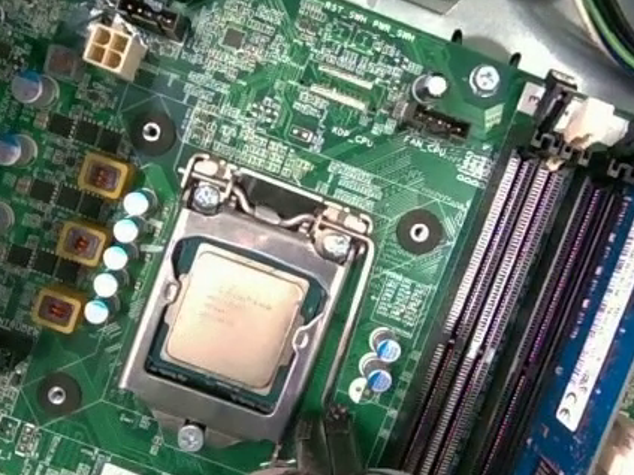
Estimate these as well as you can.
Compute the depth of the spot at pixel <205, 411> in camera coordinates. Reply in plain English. Around 157 mm.
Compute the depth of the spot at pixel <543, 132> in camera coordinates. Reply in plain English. Around 147 mm.
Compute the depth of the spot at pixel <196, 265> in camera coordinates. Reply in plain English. Around 152 mm.
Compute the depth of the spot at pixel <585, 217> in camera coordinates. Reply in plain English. Around 155 mm.
